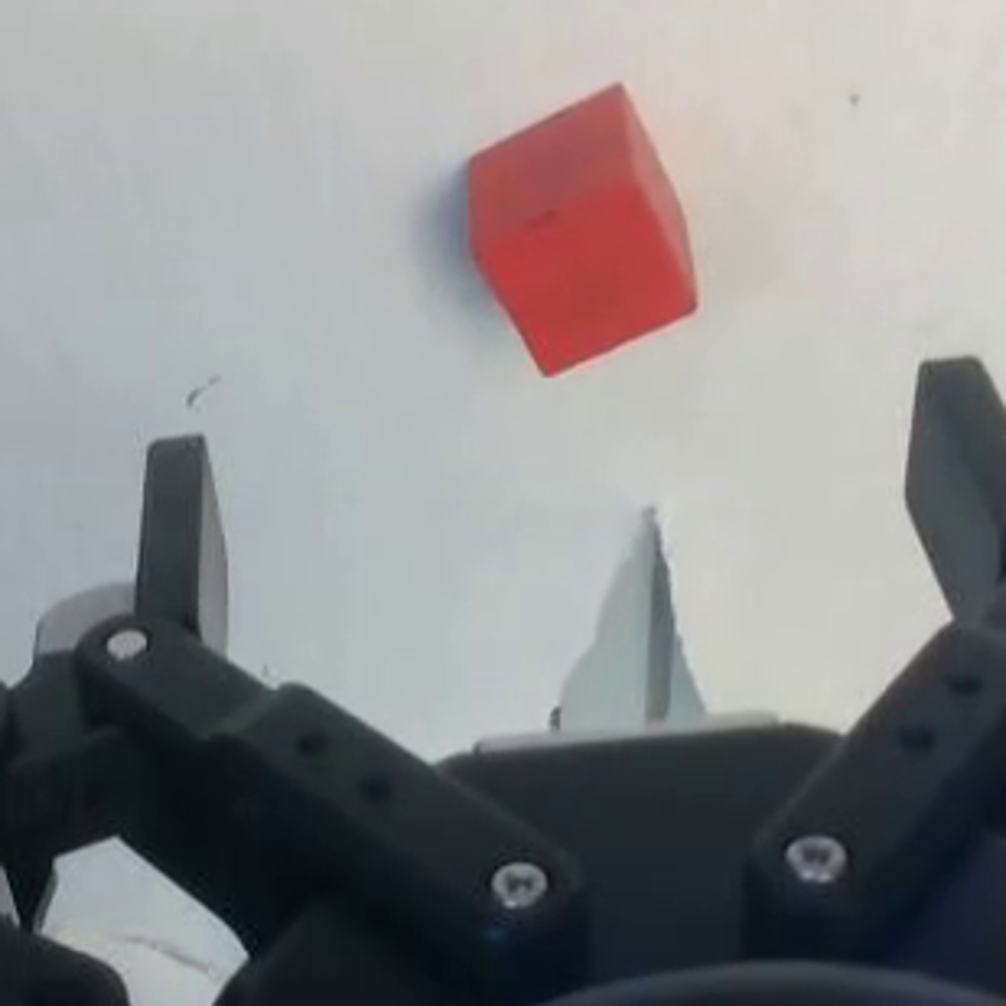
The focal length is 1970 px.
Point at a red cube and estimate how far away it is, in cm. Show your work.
Pixel: (581, 226)
Opposite edges: (523, 131), (628, 341)
Span in the image = √((628 - 523)² + (341 - 131)²) = 235 px
Real span ≈ 6.7 cm
Depth = focal length · real span / span in the image = 1970 · 6.7 / 235 = 56.2 cm
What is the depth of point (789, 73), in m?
0.558
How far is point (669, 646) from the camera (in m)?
0.696
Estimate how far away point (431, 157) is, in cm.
58.2
